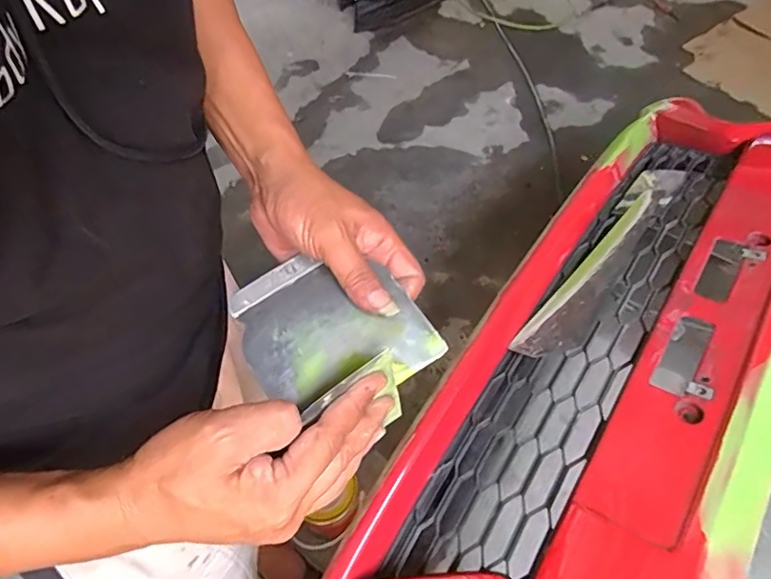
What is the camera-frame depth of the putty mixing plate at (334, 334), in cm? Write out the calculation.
Opposite edges: (250, 368), (405, 291)
True size across the line of sight: about 12.1 cm
Size in the image = sqrt((405 - 250)^2 + (368 - 291)^2) = 173 px
Focal length: about 540 px
Distance from the camera = focal length * true size / size in the image = 540 * 12.1 / 173 = 37.8 cm
